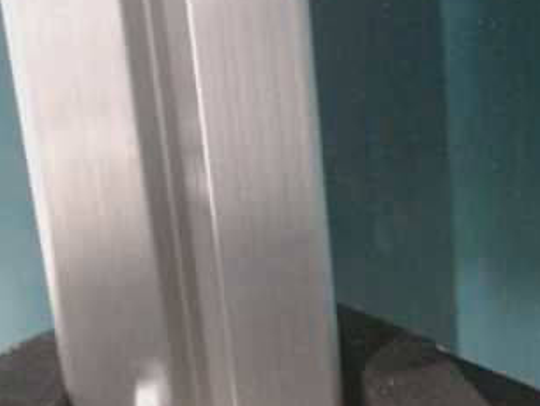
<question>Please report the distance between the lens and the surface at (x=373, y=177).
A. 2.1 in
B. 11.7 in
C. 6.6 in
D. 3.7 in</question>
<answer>C.</answer>
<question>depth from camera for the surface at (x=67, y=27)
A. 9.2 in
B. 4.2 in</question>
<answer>B.</answer>
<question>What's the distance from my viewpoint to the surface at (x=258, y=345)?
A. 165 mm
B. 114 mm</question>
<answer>B.</answer>
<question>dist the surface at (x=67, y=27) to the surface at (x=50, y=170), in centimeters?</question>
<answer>1.4 cm</answer>
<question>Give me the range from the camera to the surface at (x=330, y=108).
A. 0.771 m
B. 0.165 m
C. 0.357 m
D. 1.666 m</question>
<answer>B.</answer>
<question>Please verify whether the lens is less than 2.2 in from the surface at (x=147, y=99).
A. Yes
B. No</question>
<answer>B.</answer>
